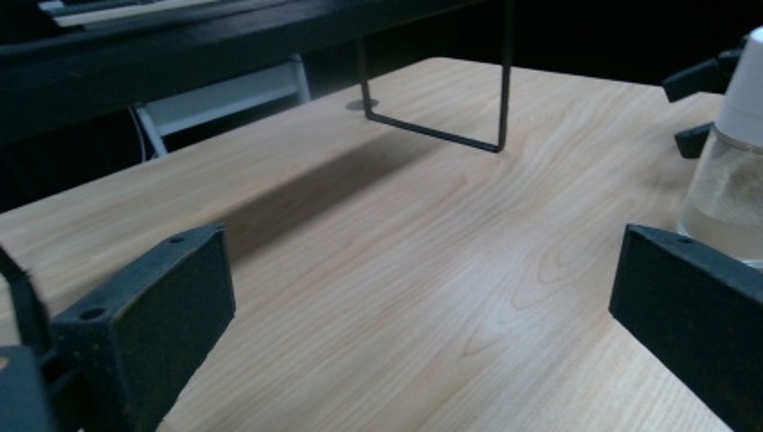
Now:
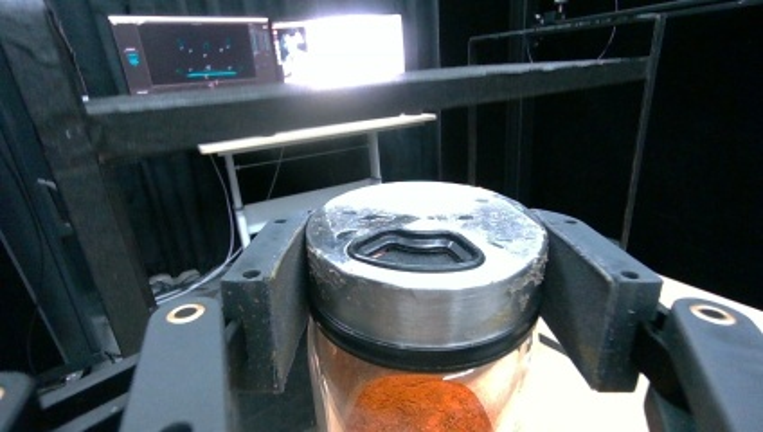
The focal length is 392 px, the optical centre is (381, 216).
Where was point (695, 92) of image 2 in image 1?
out of view
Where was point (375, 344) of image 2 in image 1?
moved
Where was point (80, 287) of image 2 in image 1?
out of view
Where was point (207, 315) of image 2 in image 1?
on the gripper
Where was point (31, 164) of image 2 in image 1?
out of view
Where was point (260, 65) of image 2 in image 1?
out of view
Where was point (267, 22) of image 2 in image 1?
out of view
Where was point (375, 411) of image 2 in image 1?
moved
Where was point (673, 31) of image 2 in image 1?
out of view
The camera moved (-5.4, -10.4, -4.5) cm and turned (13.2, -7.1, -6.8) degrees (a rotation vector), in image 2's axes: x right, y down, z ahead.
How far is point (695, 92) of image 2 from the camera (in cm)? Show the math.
Match in image 1: out of view, so can't triangulate
Depth by eye: about 100.1 cm
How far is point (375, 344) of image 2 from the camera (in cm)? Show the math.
Match in image 1: it moved, so can't triangulate
Depth by eye: about 7.7 cm
